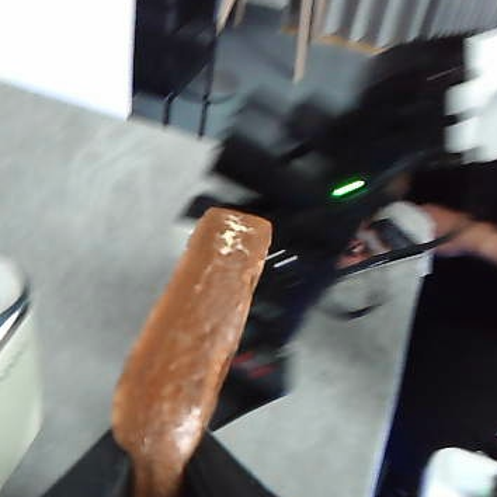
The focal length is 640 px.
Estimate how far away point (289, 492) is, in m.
0.573
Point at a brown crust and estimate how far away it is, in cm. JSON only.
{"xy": [183, 378], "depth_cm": 10.8}
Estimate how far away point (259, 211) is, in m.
0.351
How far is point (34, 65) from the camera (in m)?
1.275
